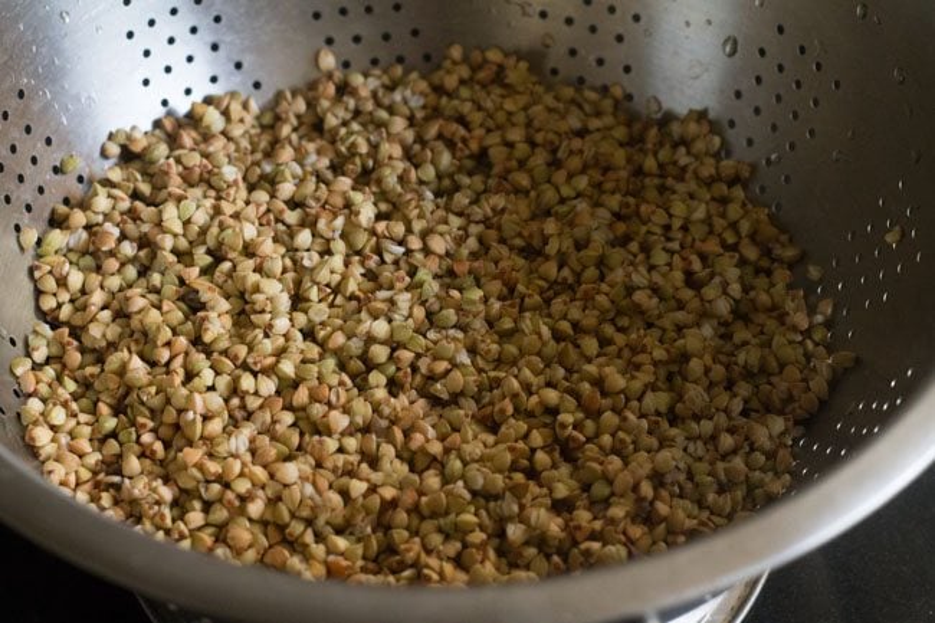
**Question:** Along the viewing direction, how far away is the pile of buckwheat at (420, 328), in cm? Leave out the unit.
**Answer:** 39.1

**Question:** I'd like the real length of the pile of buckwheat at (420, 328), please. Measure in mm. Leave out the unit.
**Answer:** 170

